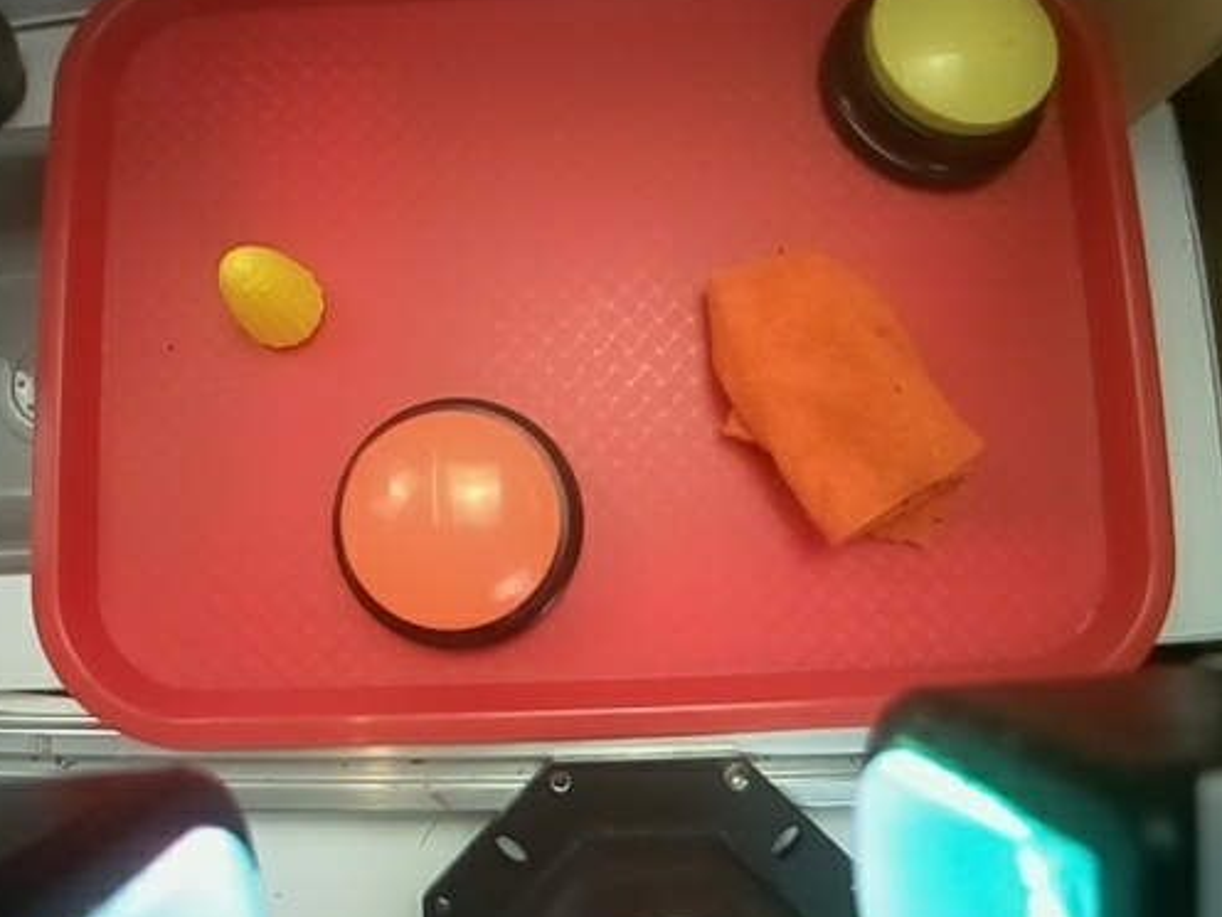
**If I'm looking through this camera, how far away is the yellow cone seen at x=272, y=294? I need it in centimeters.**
27.6

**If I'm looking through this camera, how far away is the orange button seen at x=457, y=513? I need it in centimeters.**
26.5

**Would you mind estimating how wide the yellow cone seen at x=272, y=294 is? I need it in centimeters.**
4.0

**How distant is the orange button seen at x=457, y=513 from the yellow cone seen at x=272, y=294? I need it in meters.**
0.101

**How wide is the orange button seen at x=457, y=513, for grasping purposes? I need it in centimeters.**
8.1

